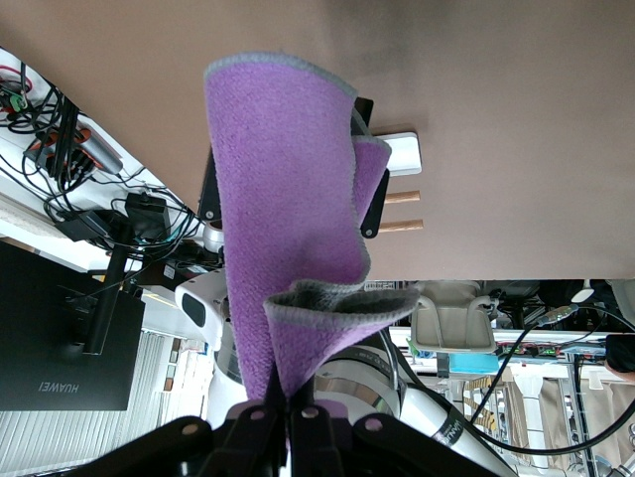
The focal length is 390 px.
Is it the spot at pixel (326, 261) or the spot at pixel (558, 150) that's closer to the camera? The spot at pixel (326, 261)
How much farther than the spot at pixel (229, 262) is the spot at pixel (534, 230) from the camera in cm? 63.4 cm
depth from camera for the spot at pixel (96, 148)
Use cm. 62.5 cm
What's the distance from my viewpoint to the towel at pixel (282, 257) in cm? 16.1 cm
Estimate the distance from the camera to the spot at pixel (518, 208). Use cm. 72.4 cm
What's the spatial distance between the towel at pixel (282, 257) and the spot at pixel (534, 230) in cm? 78.6 cm
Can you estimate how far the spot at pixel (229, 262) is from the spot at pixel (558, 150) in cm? 58.3 cm
